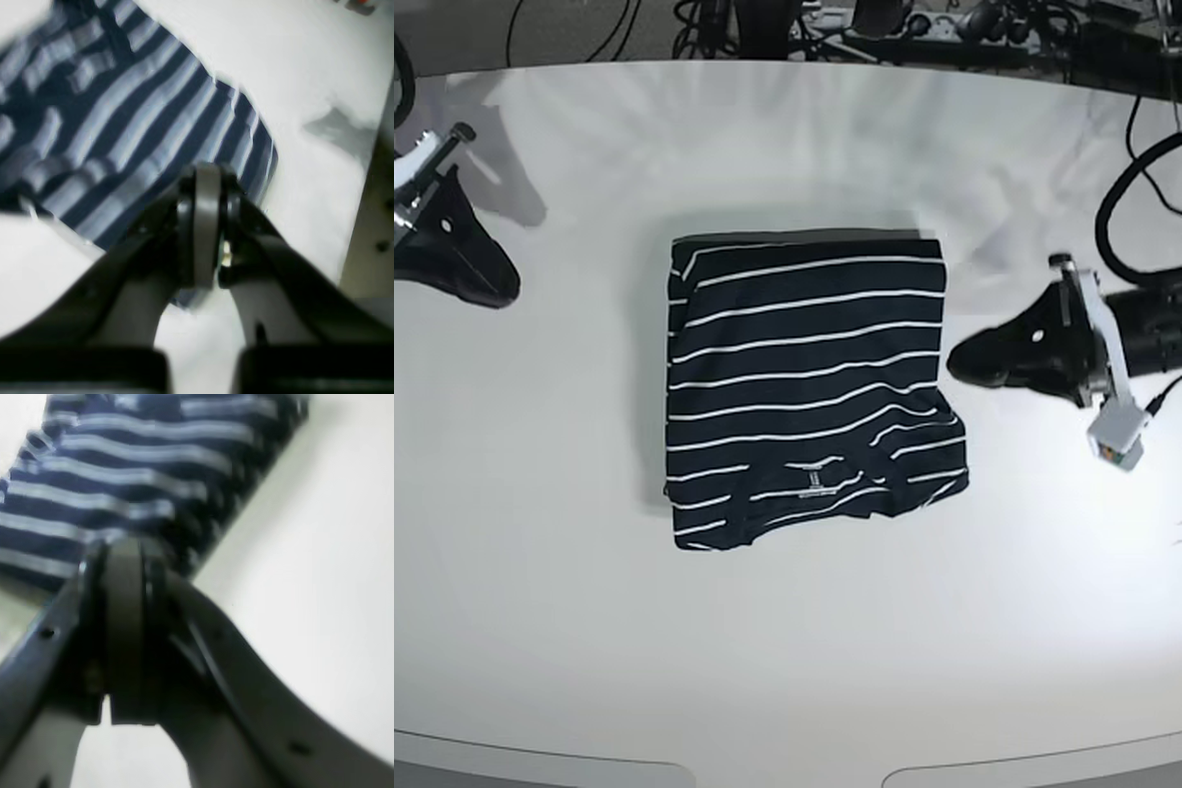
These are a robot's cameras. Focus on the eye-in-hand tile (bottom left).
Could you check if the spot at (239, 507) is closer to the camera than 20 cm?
No
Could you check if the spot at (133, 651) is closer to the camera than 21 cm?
Yes
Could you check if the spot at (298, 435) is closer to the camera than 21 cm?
No
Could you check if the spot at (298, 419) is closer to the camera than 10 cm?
No
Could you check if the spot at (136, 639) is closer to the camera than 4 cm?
No
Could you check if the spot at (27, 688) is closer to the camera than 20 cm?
Yes
